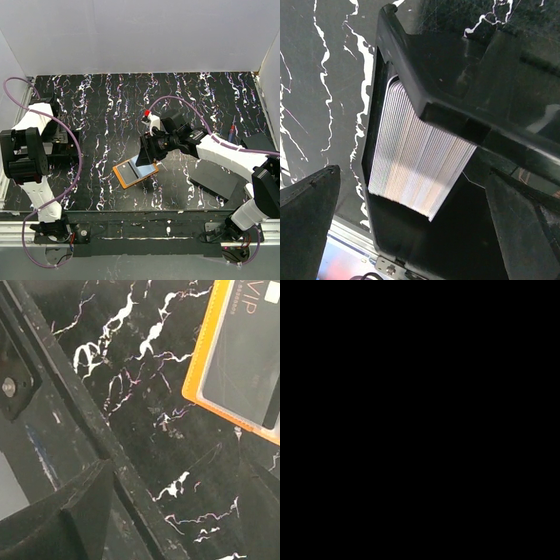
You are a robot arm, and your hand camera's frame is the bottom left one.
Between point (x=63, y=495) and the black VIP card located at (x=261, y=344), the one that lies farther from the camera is the black VIP card located at (x=261, y=344).
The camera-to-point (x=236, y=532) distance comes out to 277mm.
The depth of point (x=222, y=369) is 253mm.
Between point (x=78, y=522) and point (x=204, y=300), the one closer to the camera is point (x=78, y=522).
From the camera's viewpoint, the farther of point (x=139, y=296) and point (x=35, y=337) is point (x=35, y=337).
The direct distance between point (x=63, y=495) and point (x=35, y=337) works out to 320mm.
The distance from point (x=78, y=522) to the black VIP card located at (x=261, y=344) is 172mm.
